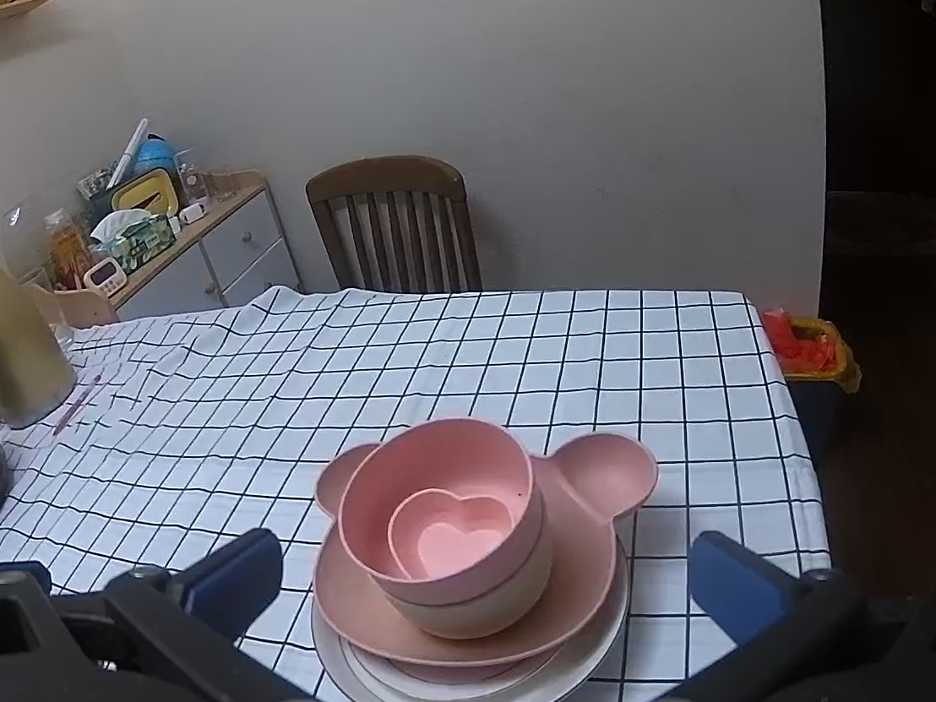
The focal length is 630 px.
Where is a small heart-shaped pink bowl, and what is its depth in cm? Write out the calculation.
Location: (443, 508)
Endpoints: (346, 545), (534, 482)
Apparent size = sqrt((534 - 346)^2 + (545 - 482)^2) = 198 px
Real size ≈ 11.1 cm
Depth = focal length * real size / apparent size = 630 * 11.1 / 198 = 35.3 cm
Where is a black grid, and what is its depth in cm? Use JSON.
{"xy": [208, 428], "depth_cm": 64.1}
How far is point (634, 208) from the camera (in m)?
1.309
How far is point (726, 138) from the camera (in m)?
1.168
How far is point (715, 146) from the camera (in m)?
1.184
